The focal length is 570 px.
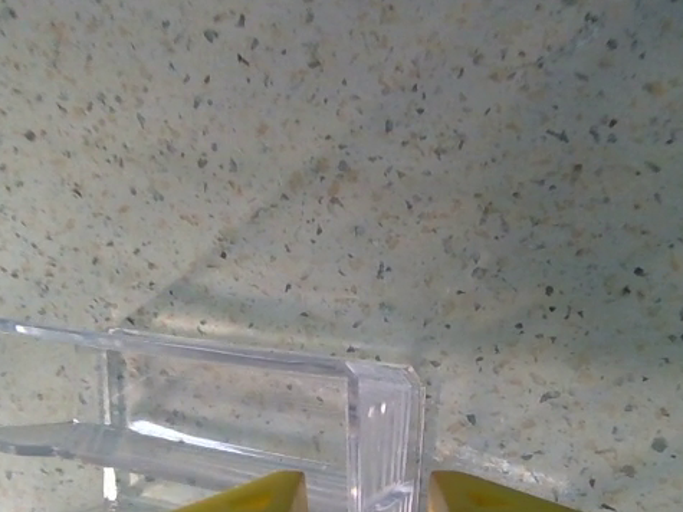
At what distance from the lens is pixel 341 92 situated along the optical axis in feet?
0.494

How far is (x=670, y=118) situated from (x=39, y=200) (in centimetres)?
18.2

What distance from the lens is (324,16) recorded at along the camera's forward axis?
0.150 meters

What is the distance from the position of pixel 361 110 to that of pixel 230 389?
90 mm

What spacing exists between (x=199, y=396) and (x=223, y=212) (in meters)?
0.058

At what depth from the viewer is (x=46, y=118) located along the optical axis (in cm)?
18.0

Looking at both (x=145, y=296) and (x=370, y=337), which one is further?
(x=145, y=296)

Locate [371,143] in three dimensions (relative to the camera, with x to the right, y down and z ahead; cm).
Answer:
(0.8, -2.9, 14.9)

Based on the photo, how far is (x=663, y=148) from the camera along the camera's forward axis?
0.128 metres

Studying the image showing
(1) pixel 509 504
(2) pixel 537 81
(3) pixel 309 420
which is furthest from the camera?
(3) pixel 309 420

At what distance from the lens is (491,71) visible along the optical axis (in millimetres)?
138

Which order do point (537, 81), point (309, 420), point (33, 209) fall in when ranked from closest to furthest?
point (537, 81)
point (309, 420)
point (33, 209)

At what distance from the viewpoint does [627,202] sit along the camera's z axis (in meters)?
0.132

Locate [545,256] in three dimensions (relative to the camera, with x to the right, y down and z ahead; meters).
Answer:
(0.051, 0.000, 0.139)

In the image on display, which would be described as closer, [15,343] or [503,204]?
[503,204]

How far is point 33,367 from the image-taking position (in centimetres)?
19.4

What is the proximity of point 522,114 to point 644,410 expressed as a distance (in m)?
0.079

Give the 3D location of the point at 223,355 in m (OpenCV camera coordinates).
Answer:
(-0.035, 0.030, 0.166)

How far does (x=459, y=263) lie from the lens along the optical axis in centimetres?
14.6

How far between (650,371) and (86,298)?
0.167 m

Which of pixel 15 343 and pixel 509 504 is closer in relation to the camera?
pixel 509 504

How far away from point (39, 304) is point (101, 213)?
0.041 metres

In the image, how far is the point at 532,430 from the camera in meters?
0.144
